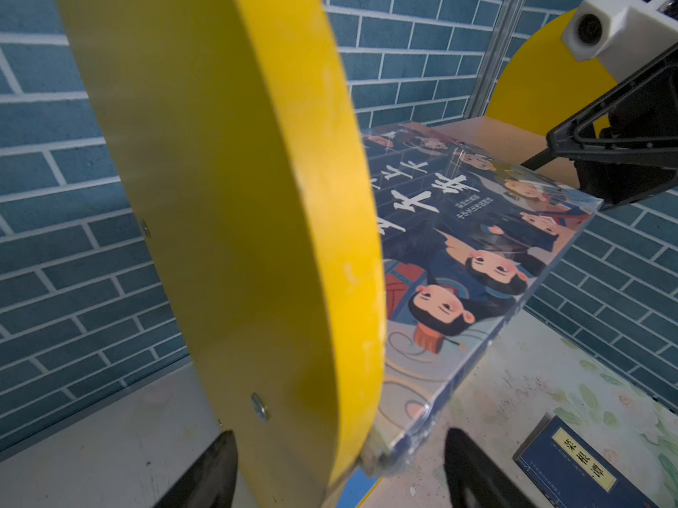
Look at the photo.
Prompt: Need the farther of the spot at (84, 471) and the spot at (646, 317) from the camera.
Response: the spot at (646, 317)

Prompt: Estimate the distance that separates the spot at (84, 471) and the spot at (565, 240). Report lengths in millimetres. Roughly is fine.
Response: ~627 millimeters

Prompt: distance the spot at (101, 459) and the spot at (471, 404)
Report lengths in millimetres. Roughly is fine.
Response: ~630 millimeters

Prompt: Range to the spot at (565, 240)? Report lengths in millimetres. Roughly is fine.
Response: ~156 millimeters

